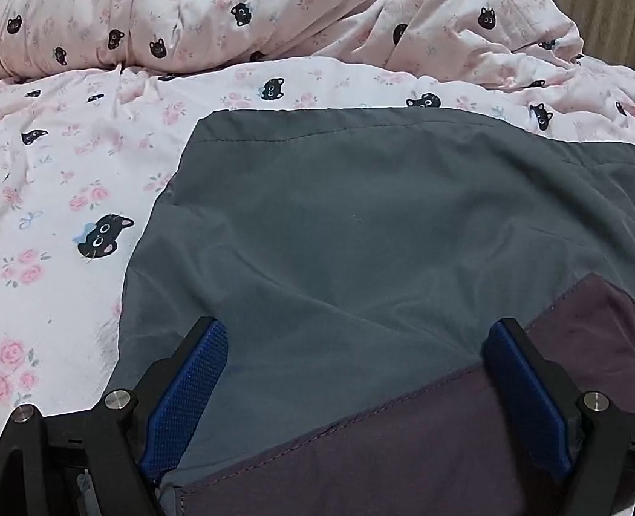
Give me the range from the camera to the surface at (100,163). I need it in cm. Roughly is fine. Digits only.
22
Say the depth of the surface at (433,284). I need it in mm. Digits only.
125
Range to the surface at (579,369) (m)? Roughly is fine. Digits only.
0.10
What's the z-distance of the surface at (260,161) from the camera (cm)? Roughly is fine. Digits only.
15
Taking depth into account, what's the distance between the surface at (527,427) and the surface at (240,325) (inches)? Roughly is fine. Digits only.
4
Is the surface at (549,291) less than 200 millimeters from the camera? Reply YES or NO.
YES.
